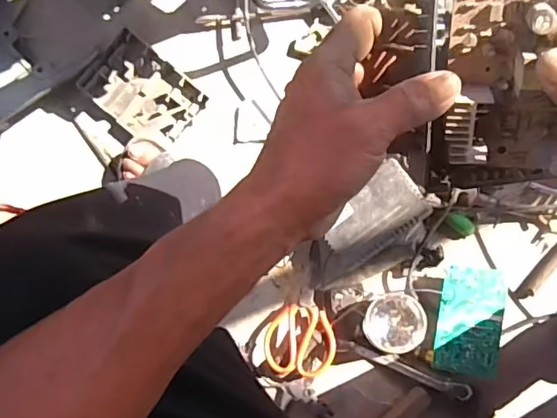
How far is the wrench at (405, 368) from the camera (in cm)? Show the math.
Opposite edges: (337, 345), (472, 397)
Physical span across the line of sight ≈ 21.0 cm
Span in the image = √((472 - 337)² + (397 - 345)²) = 145 px
Focal length ≈ 530 px
Distance from the camera = focal length × physical span / span in the image = 530 × 21.0 / 145 = 76.8 cm
